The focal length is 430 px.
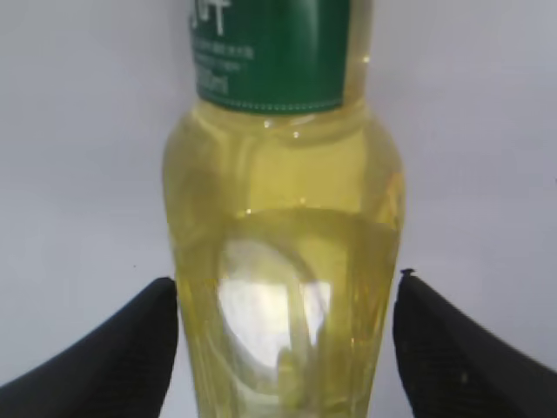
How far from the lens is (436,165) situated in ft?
0.508

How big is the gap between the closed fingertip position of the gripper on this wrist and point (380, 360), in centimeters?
11.5

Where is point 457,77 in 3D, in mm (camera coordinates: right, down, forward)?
(57, -38, 138)

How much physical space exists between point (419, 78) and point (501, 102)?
30 mm

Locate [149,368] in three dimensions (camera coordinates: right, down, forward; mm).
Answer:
(-29, 39, 97)

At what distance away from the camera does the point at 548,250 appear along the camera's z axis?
0.578ft

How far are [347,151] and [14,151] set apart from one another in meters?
0.117

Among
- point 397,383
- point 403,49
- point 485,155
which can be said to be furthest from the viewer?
point 397,383

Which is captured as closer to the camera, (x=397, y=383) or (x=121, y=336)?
(x=121, y=336)

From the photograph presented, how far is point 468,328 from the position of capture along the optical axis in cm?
8.9

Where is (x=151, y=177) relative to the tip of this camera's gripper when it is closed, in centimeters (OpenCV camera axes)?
(-4.9, -3.8, 3.7)

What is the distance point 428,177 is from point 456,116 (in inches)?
0.95

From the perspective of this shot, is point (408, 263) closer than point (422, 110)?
No

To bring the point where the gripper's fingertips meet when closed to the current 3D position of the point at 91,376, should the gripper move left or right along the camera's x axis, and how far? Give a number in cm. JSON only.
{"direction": "left", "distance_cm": 3.4}

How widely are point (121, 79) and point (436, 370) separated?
0.121 metres

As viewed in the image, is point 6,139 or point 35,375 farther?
point 6,139

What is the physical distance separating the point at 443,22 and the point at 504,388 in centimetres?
10.3

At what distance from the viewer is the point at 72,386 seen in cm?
7.0

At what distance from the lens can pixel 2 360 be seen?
0.214 metres

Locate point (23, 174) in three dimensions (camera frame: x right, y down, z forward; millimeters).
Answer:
(-92, -7, 157)

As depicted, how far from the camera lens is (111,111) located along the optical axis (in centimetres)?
14.4

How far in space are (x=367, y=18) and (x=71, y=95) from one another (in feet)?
0.317

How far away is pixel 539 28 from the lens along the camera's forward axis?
130mm

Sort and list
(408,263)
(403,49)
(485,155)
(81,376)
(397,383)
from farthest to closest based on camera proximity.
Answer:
(397,383), (408,263), (485,155), (403,49), (81,376)

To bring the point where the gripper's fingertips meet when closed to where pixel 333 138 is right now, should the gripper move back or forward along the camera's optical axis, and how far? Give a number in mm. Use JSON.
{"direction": "forward", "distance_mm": 29}

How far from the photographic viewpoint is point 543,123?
0.146 m

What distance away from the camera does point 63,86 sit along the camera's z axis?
0.139 m
